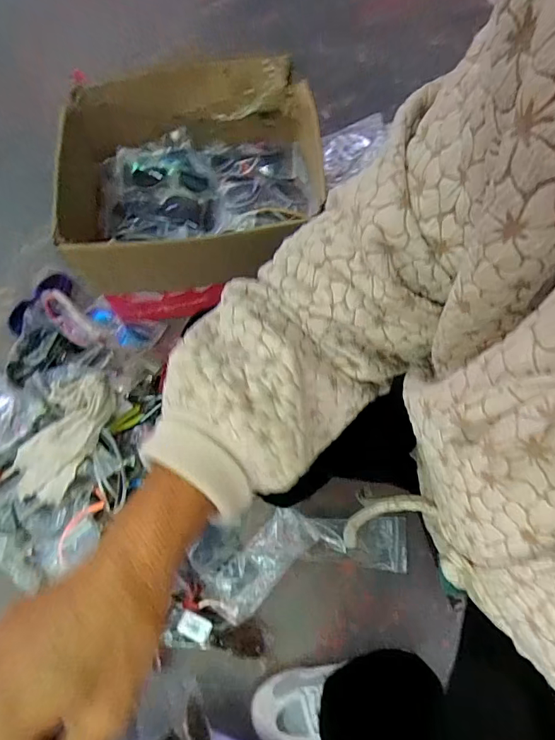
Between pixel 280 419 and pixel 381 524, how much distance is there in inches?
21.16

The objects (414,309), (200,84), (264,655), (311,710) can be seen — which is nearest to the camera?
(414,309)

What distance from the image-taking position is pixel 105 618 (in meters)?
0.181

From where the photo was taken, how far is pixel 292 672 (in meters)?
0.608

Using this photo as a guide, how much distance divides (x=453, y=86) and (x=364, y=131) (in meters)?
0.833

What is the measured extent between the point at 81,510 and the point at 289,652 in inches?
14.88

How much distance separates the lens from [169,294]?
0.731 meters

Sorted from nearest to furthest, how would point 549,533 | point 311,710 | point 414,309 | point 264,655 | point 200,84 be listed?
point 549,533 → point 414,309 → point 311,710 → point 264,655 → point 200,84

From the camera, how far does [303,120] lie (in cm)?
76.9

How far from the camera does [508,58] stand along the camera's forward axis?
0.405 feet

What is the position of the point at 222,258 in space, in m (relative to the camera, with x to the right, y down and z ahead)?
(-0.081, -0.163, 0.627)

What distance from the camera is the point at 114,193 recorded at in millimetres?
753

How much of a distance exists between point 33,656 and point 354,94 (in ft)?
4.036

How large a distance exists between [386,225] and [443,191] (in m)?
0.027

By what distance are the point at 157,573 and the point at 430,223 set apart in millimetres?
200

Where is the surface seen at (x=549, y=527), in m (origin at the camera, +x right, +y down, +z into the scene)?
(0.108, 0.063, 0.170)

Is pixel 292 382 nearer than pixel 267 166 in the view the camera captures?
Yes

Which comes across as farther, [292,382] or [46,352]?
[46,352]

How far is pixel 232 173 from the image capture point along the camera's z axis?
75.5cm

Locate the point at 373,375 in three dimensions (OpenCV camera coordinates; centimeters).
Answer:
(6.0, 0.4, 26.8)

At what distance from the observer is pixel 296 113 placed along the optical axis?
752 millimetres

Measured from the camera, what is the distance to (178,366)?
234 millimetres
